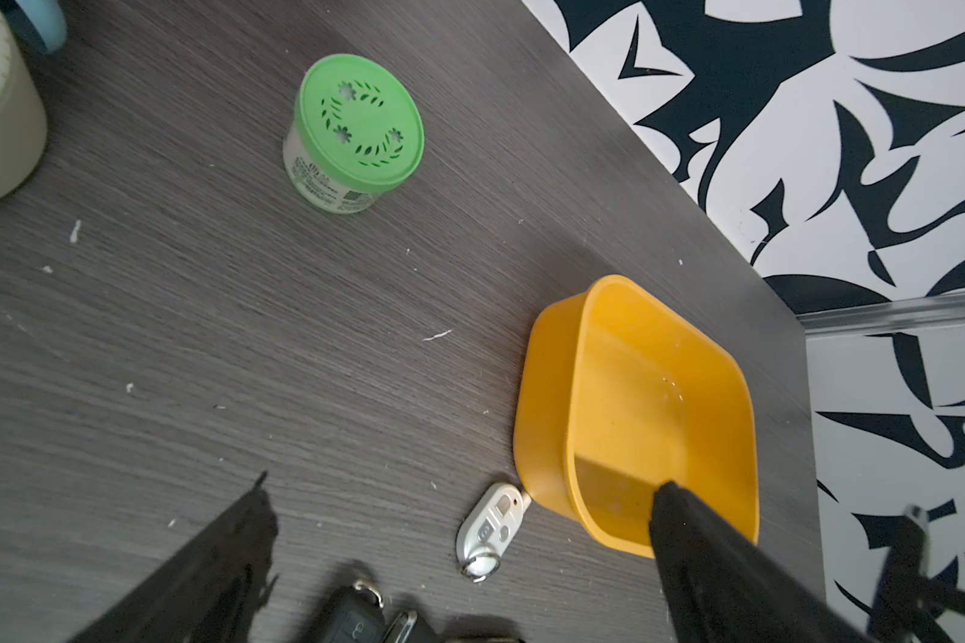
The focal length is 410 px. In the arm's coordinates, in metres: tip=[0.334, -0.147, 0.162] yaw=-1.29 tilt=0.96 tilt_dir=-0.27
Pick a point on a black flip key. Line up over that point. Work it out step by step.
Black flip key: at (346, 634)
Going straight down, the gripper lands at: (288, 464)
Offset right in the image ≈ 0.030 m
Offset up in the image ≈ -0.070 m
Image right, in the arm's axes = (cos(yaw), sin(yaw)) = (cos(-1.29), sin(-1.29)) = (0.277, -0.961)
Image up, in the arm's axes = (-sin(yaw), cos(yaw)) = (0.961, 0.277)
Move = offset right × image right + offset up × image up = 0.030 × (0.277, -0.961) + (-0.070) × (0.961, 0.277) = (-0.059, -0.048) m
New position = tip + move = (0.334, -0.147) + (-0.059, -0.048) = (0.275, -0.195) m
Length of the move = √((-0.059)² + (-0.048)²) = 0.076 m
Already lined up (within 0.02 m)? 0.076 ≥ 0.02, so no
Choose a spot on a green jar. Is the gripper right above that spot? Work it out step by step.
Green jar: at (354, 144)
Going straight down, the gripper lands at: (288, 464)
Offset right in the image ≈ 0.001 m
Offset up in the image ≈ 0.147 m
Image right, in the arm's axes = (cos(yaw), sin(yaw)) = (cos(-1.29), sin(-1.29)) = (0.277, -0.961)
Image up, in the arm's axes = (-sin(yaw), cos(yaw)) = (0.961, 0.277)
Move = offset right × image right + offset up × image up = 0.001 × (0.277, -0.961) + 0.147 × (0.961, 0.277) = (0.142, 0.040) m
New position = tip + move = (0.334, -0.147) + (0.142, 0.040) = (0.476, -0.107) m
Length of the move = √(0.142² + 0.040²) = 0.148 m
Lined up (within 0.02 m)? 0.148 ≥ 0.02, so no
